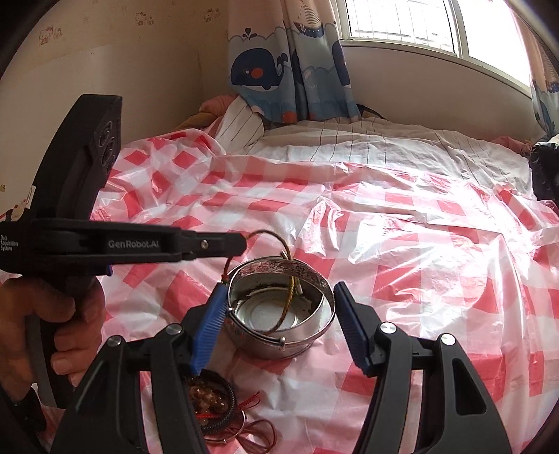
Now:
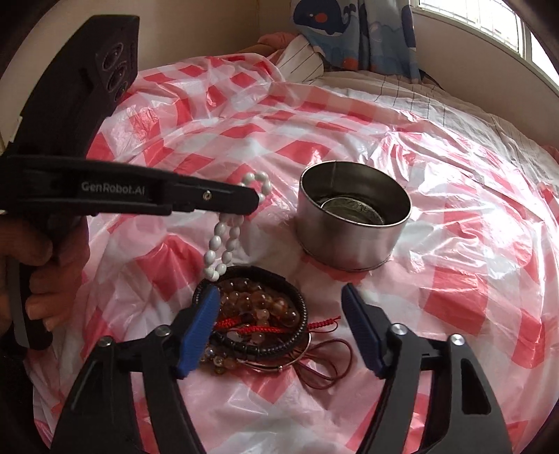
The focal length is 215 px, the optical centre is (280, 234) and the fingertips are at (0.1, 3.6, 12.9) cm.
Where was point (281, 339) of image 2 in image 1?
[218, 421]
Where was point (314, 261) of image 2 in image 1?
[244, 356]
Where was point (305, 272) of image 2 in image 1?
[237, 367]
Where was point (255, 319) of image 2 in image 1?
[200, 408]
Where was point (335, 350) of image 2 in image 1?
[264, 426]
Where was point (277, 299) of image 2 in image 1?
[209, 392]
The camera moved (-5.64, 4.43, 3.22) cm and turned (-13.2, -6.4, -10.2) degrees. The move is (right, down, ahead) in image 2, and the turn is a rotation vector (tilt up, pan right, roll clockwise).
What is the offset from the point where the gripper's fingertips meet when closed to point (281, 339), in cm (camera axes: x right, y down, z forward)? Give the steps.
Same point in image 1: (218, 421)
Lens distortion: too large to triangulate
Estimated depth ~ 11.7 cm
Right of the camera ~ 0.1 cm
Down from the camera ~ 6.3 cm
From the fingertips = (right, down, depth) - fingertips = (0.1, 6.3, 11.7) - (0.1, 3.6, 12.9) = (0.0, 2.7, -1.2) cm
Would the fingertips close on that exact spot? no
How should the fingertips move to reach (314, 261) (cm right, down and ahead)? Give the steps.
Same point in image 1: (244, 356)
Lens distortion: too large to triangulate
Estimated depth ~ 17.3 cm
Right of the camera = (x - centre x) * depth / focal length = (314 - 280) * 17.3 / 215 = 2.7 cm
Down from the camera = (y - centre y) * depth / focal length = (261 - 234) * 17.3 / 215 = 2.2 cm
From the fingertips = (right, down, depth) - fingertips = (2.7, 2.2, 17.3) - (0.1, 3.6, 12.9) = (2.6, -1.4, 4.4) cm
Would the fingertips close on that exact spot? no
